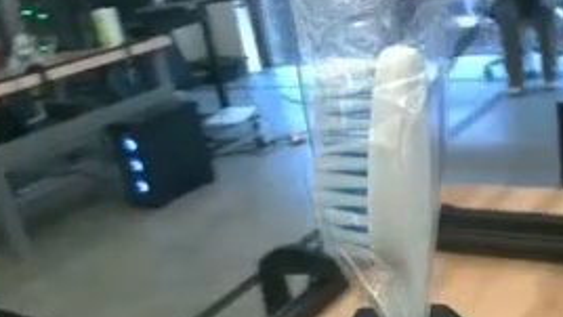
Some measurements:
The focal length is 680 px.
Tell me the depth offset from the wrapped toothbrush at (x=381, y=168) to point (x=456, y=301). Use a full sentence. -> The offset in depth of point (x=456, y=301) relative to the wrapped toothbrush at (x=381, y=168) is 52 centimetres.
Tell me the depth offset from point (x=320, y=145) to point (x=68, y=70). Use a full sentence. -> The offset in depth of point (x=68, y=70) relative to point (x=320, y=145) is 343 centimetres.
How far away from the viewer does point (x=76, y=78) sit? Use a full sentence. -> Point (x=76, y=78) appears at a camera distance of 376 centimetres.
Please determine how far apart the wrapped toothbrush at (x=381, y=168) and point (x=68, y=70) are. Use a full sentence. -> distance from the wrapped toothbrush at (x=381, y=168) to point (x=68, y=70) is roughly 362 centimetres
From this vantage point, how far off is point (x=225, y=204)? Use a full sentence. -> Point (x=225, y=204) is at a depth of 362 centimetres.
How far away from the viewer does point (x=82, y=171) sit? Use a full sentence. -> The distance between the camera and point (x=82, y=171) comes out to 405 centimetres.
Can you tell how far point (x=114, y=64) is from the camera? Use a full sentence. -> The depth of point (x=114, y=64) is 382 centimetres.
